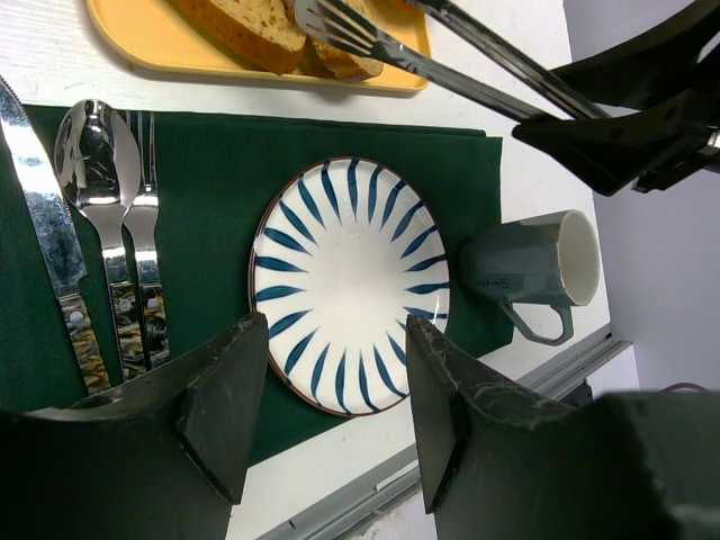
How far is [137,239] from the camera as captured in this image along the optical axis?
253 millimetres

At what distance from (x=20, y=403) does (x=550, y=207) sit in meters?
0.603

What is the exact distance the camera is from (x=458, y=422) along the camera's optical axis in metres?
0.075

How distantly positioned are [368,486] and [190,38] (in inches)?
14.50

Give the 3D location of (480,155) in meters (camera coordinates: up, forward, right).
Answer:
(0.123, 0.458, 0.135)

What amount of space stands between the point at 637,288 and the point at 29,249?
2.657ft

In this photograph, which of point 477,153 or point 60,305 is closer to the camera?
point 60,305

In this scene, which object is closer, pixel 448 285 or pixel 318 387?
pixel 318 387

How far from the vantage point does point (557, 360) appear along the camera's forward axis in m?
0.597

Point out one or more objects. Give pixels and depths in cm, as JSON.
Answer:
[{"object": "blue-striped white plate", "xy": [350, 282], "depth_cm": 35.6}, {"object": "grey mug", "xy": [529, 271], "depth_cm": 38.1}]

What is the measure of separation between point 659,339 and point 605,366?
0.420 feet

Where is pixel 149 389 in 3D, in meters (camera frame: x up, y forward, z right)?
(-0.022, 0.082, -0.038)

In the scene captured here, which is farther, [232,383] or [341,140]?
[341,140]

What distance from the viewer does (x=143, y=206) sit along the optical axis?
0.828 feet

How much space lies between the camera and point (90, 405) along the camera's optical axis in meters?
0.073

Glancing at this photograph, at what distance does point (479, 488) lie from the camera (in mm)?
66

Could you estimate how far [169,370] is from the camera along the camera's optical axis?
9.4 centimetres

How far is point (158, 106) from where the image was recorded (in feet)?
0.919
